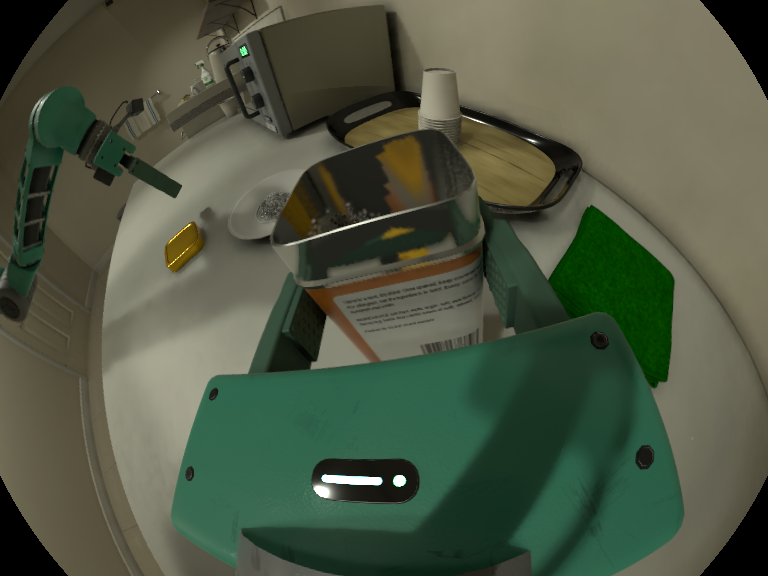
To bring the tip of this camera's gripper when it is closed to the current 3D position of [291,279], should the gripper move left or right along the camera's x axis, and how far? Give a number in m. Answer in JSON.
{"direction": "left", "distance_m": 0.048}

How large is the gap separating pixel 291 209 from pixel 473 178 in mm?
75

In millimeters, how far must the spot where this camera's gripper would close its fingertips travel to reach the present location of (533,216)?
244

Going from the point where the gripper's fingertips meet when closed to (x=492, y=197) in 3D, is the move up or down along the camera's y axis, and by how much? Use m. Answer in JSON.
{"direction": "up", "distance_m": 0.084}

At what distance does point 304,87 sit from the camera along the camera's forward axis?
1.353ft

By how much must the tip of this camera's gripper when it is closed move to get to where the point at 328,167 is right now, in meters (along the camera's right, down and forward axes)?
(-0.036, -0.029, -0.016)

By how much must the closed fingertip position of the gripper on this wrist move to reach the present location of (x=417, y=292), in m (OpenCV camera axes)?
(0.006, 0.037, -0.048)

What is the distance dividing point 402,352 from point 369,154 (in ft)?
0.345

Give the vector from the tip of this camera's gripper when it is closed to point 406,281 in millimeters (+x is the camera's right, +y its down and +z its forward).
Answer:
(1, 33, -53)

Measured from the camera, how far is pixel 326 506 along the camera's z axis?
0.032 meters

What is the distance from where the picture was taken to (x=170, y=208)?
0.432 metres

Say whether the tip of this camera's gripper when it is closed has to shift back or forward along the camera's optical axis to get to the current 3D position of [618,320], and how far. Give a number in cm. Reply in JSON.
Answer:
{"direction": "forward", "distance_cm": 5.2}

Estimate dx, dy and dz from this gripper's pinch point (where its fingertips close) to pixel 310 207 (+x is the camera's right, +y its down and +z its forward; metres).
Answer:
(-0.043, -0.005, -0.020)

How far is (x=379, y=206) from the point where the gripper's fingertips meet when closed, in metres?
0.017

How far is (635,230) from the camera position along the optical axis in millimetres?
258

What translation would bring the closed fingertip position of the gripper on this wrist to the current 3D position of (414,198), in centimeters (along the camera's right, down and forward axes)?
(1.1, -1.7, 0.1)

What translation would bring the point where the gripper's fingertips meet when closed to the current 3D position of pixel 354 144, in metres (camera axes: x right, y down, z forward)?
(-0.059, -0.223, 0.271)

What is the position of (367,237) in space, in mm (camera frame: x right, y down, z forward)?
(-5, -15, 74)

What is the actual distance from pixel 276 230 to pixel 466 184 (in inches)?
2.86

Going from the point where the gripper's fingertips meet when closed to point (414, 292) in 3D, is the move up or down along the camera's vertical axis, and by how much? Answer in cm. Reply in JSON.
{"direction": "down", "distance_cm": 3.7}
